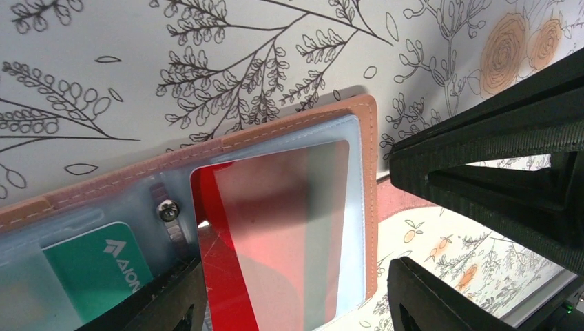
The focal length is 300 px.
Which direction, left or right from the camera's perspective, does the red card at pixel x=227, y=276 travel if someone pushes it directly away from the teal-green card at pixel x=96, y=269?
right
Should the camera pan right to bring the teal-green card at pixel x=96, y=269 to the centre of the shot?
no
